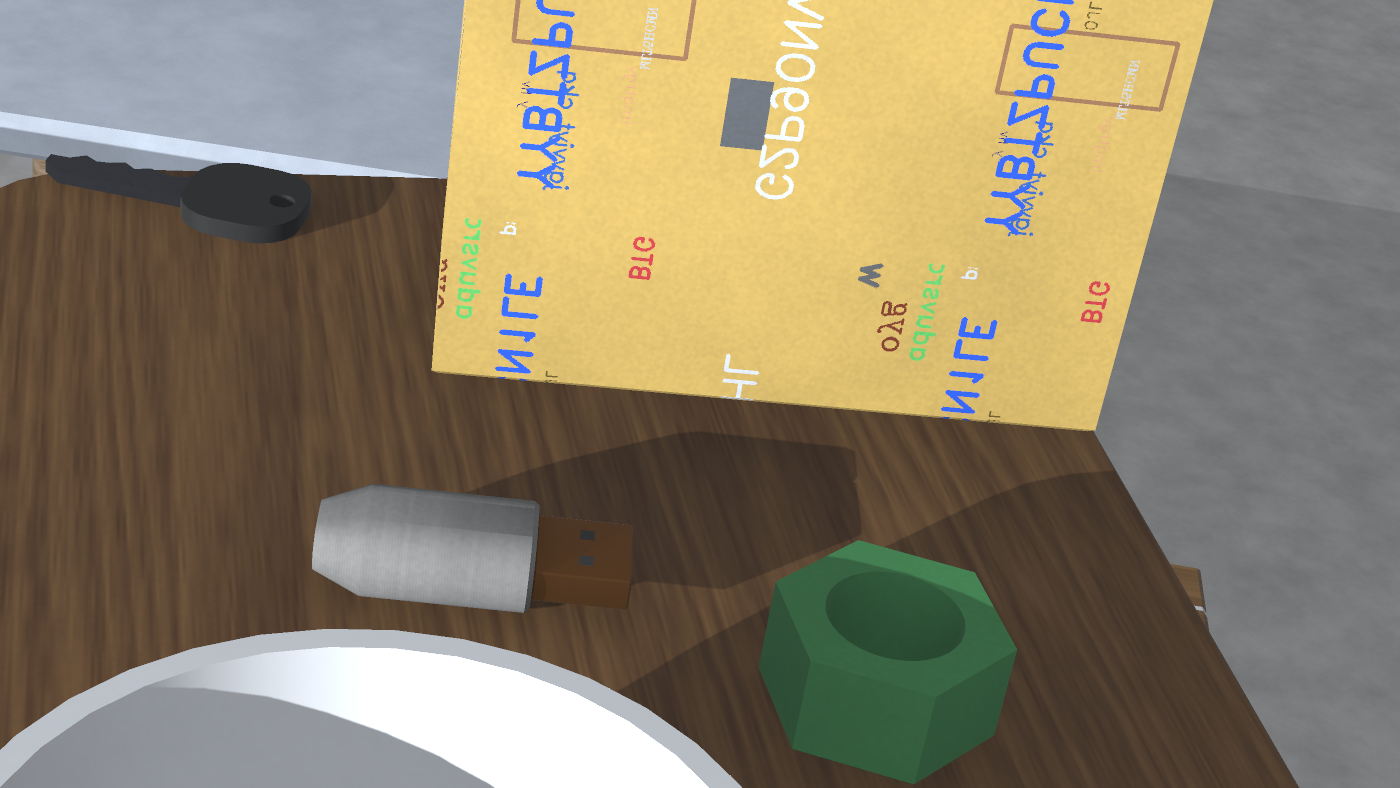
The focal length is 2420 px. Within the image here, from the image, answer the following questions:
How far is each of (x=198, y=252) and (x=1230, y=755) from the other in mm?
167

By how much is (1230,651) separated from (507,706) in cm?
182.8

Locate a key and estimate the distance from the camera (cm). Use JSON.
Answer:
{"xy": [203, 195], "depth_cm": 36.8}

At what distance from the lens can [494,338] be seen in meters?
0.338

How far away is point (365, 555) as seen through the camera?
0.954ft

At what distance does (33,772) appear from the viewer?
232mm

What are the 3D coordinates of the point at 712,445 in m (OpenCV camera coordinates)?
(0.002, 0.007, 0.336)

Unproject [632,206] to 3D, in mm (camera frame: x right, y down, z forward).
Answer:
(-9, -25, 328)

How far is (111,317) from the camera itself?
1.122ft

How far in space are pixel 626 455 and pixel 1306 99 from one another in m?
2.790

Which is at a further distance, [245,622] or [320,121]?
[320,121]

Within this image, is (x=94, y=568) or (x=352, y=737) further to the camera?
(x=94, y=568)

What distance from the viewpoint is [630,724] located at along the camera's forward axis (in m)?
0.248

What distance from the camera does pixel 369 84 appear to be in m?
1.640

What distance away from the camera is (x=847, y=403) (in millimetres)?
347

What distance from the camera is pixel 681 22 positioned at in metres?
0.313

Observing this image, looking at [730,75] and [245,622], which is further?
[730,75]

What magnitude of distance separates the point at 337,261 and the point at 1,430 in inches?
2.56
